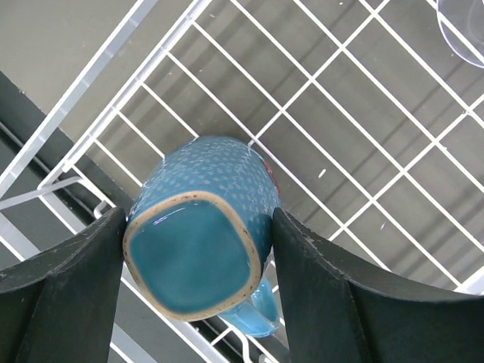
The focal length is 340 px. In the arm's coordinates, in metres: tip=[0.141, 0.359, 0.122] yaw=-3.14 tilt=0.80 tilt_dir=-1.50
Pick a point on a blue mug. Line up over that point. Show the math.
Blue mug: at (198, 243)
Going straight down, the gripper lands at: (200, 214)
Offset right in the image ≈ 0.001 m
Offset up in the image ≈ -0.006 m
Image right, in the arm's axes = (cos(yaw), sin(yaw)) = (cos(-3.14), sin(-3.14)) = (-1.000, -0.002)
Image up, in the arm's axes = (-sin(yaw), cos(yaw)) = (0.002, -1.000)
Move = offset right × image right + offset up × image up = 0.001 × (-1.000, -0.002) + (-0.006) × (0.002, -1.000) = (-0.001, 0.006) m
Goal = tip + move = (0.141, 0.359) + (-0.001, 0.006) = (0.140, 0.365) m
Distance to move = √((-0.001)² + 0.006²) = 0.006 m
Already lined up (within 0.02 m)? 0.006 < 0.02, so yes
